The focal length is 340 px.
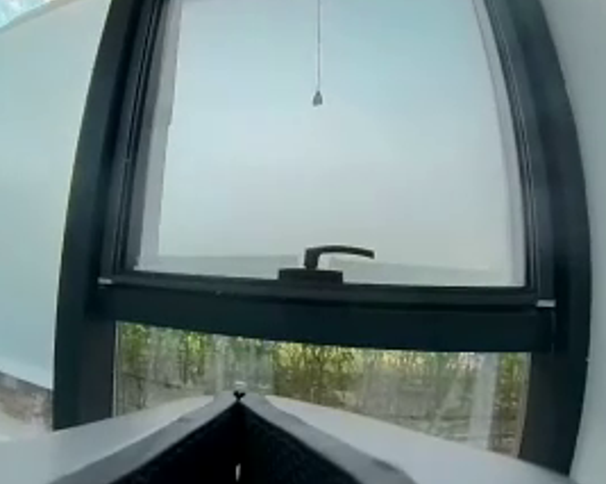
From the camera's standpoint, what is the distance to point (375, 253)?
0.640 meters

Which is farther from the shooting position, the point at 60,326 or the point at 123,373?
the point at 123,373

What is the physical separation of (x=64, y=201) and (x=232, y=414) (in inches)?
34.03

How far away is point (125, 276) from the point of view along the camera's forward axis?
2.027 ft

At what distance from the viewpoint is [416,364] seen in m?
0.662

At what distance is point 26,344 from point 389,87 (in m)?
1.093

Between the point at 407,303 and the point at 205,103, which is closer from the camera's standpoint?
the point at 407,303

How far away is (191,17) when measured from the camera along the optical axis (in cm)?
75.9

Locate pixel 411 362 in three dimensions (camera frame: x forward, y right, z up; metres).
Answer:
(0.663, 0.218, -0.235)

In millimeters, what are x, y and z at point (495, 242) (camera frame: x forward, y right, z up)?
(622, 363, -2)

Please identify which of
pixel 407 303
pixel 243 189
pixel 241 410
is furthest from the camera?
pixel 243 189

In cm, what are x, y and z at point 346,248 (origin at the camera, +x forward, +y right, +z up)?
(63.2, 7.9, -1.3)

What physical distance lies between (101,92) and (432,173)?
28.29 inches

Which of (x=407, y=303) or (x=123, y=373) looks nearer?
(x=407, y=303)

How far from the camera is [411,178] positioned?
653 mm

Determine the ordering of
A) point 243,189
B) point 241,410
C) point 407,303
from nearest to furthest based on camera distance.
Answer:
1. point 241,410
2. point 407,303
3. point 243,189

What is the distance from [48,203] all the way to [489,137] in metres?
1.042

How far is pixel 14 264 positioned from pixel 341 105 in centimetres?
93.7

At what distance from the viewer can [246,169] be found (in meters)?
0.688

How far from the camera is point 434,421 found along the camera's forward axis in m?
0.652

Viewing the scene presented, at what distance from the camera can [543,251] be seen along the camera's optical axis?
1.753 ft

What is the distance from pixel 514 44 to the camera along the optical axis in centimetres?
58.0

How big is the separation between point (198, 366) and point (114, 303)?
22.6 cm
